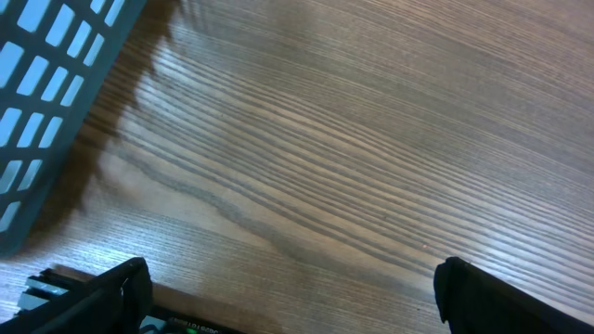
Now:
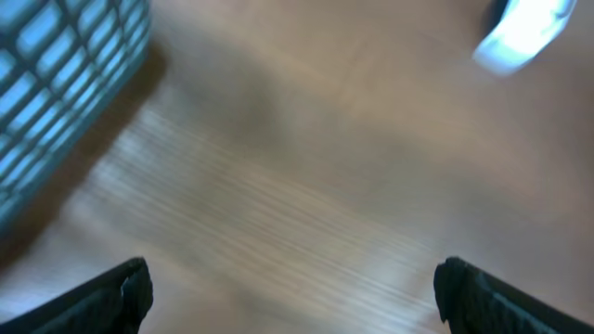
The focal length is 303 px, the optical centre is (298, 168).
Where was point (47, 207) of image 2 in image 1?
[84, 162]
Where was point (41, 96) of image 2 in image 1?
[11, 43]
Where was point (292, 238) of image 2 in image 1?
[337, 184]
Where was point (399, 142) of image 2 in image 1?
[475, 56]
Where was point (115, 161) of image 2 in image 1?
[138, 110]
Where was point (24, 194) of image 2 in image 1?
[53, 150]
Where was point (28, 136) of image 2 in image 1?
[22, 93]
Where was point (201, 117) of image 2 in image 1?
[223, 49]
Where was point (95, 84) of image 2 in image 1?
[87, 26]
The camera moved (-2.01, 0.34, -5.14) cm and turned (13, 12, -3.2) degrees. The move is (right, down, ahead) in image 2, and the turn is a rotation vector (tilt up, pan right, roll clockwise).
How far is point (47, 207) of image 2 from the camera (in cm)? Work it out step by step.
Same point in image 1: (84, 162)
Lens distortion: small
With the camera's turn undone = (84, 162) rotated by (-13, -12, 3.2) degrees = (-37, 221)
Disparity in x = -37 - 47 = -84 px
Pixels from centre = -37 - 298 = -335 px
Depth = (focal length × move right - pixels from centre × move ahead) / disparity = (303 × (-2.01) - (-335) × (-5.14)) / (-84) = (-609.03 - 1721.9) / (-84) = -2330.93 / (-84) = 27.7 cm
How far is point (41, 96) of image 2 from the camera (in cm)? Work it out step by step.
Same point in image 1: (11, 43)
Lens distortion: small
With the camera's turn undone = (11, 43) rotated by (-13, -12, 3.2) degrees = (-99, 77)
Disparity in x = -99 - 41 = -140 px
Pixels from centre = -99 - 298 = -397 px
Depth = (focal length × move right - pixels from centre × move ahead) / disparity = (303 × (-2.01) - (-397) × (-5.14)) / (-140) = (-609.03 - 2040.58) / (-140) = -2649.61 / (-140) = 18.9 cm
